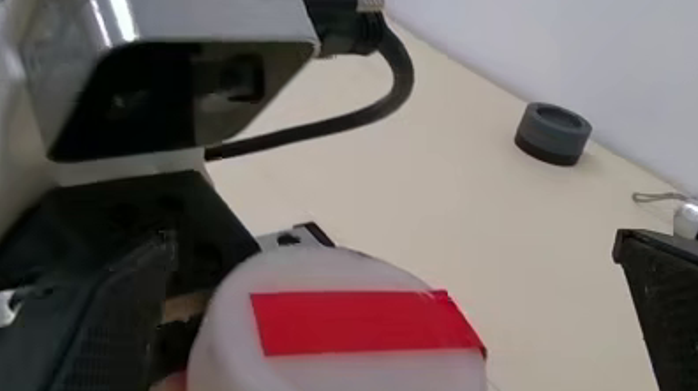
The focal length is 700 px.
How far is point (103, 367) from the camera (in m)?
0.076
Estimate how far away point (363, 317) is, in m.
0.105
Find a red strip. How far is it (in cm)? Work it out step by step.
Location: (297, 323)
Opposite edges: (257, 321), (469, 325)
Size in pixels = √((469 - 257)² + (325 - 321)²) = 212 px
Actual size ≈ 3.3 cm
Distance from the camera = focal length × actual size / size in pixels = 700 × 3.3 / 212 = 10.9 cm
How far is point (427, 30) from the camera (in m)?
0.877
